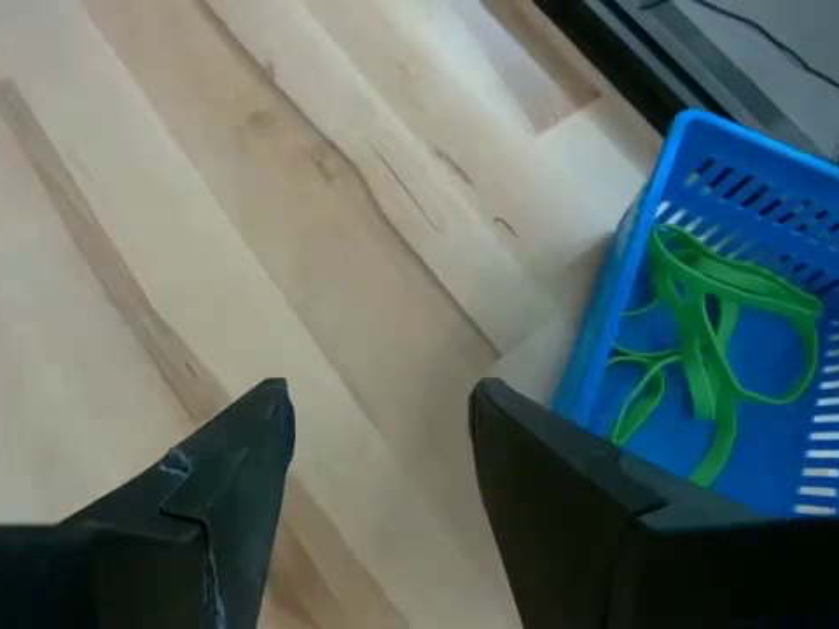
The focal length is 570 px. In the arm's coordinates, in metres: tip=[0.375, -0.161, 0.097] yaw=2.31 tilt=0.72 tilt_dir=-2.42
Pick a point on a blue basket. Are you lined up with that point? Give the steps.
Blue basket: pixel (796, 217)
Going straight down, the gripper lands at: (360, 459)
Offset right in the picture ≈ 0.156 m
Offset up in the picture ≈ 0.080 m
Picture right, in the arm's axes = (cos(yaw), sin(yaw)) = (cos(2.31), sin(2.31)) = (-0.674, 0.739)
Picture up, in the arm's axes = (-sin(yaw), cos(yaw)) = (-0.739, -0.674)
Move = offset right × picture right + offset up × picture up = 0.156 × (-0.674, 0.739) + 0.080 × (-0.739, -0.674) = (-0.164, 0.061) m
Target = tip + move = (0.375, -0.161) + (-0.164, 0.061) = (0.211, -0.100) m
Distance to move = √((-0.164)² + 0.061²) = 0.175 m
Lined up (within 0.02 m)? 0.175 ≥ 0.02, so no
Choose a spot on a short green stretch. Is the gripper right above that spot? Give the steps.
Short green stretch: pixel (714, 278)
Going straight down, the gripper lands at: (360, 459)
Offset right in the picture ≈ 0.138 m
Offset up in the picture ≈ 0.067 m
Picture right, in the arm's axes = (cos(yaw), sin(yaw)) = (cos(2.31), sin(2.31)) = (-0.674, 0.739)
Picture up, in the arm's axes = (-sin(yaw), cos(yaw)) = (-0.739, -0.674)
Move = offset right × picture right + offset up × picture up = 0.138 × (-0.674, 0.739) + 0.067 × (-0.739, -0.674) = (-0.143, 0.057) m
Target = tip + move = (0.375, -0.161) + (-0.143, 0.057) = (0.232, -0.104) m
Distance to move = √((-0.143)² + 0.057²) = 0.154 m
Lined up (within 0.02 m)? 0.154 ≥ 0.02, so no
